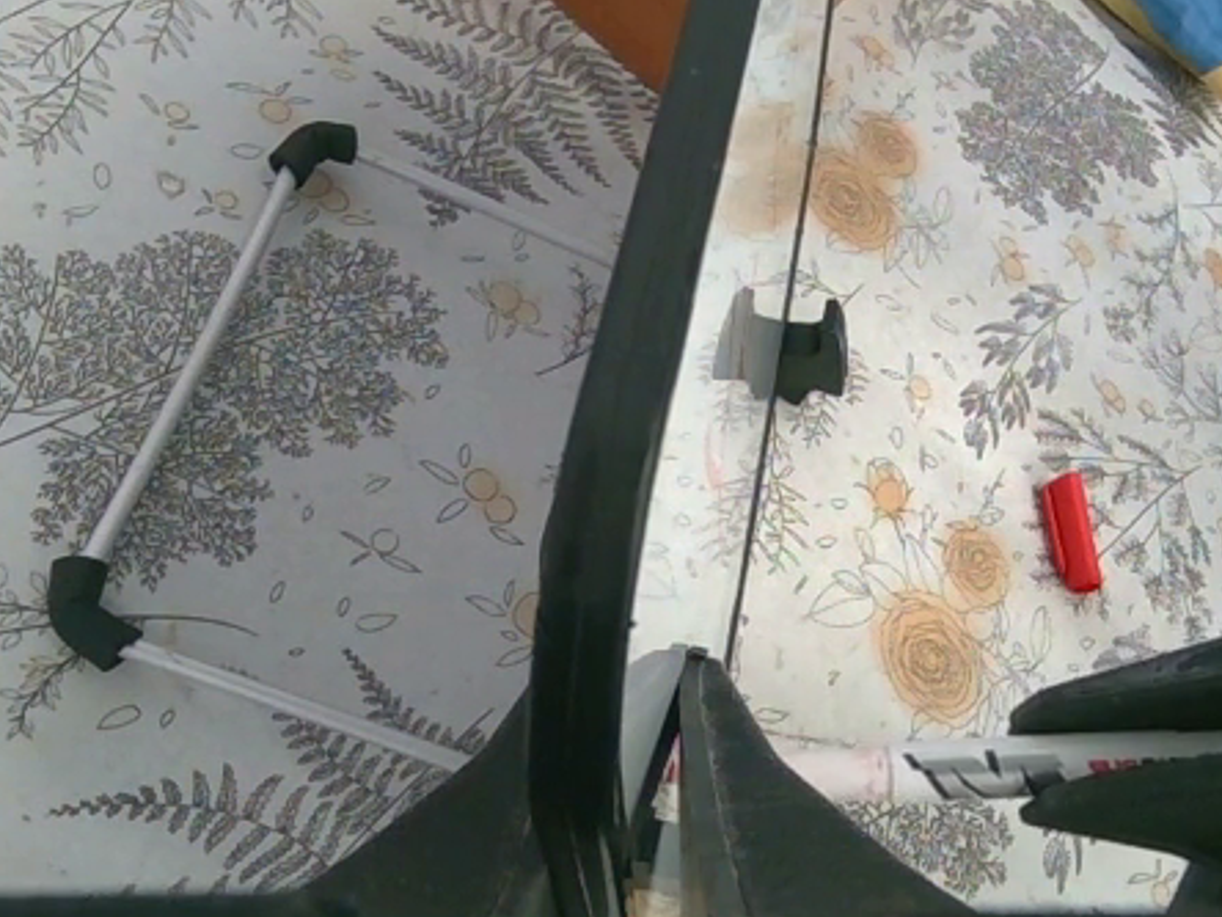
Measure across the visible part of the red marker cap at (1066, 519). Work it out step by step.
Real size ~ 4.1 cm
Edge pixels: (1057, 475), (1081, 593)
Size in the image = sqrt((1081 - 1057)**2 + (593 - 475)**2) = 120 px
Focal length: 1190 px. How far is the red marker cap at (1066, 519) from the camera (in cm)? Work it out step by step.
Distance from the camera = focal length * real size / size in the image = 1190 * 4.1 / 120 = 40.7 cm
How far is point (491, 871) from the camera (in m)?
0.08
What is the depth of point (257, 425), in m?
0.28
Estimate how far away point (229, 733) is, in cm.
25.1
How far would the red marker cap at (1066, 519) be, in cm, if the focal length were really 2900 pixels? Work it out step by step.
Distance from the camera = focal length * real size / size in the image = 2900 * 4.1 / 120 = 99.1 cm
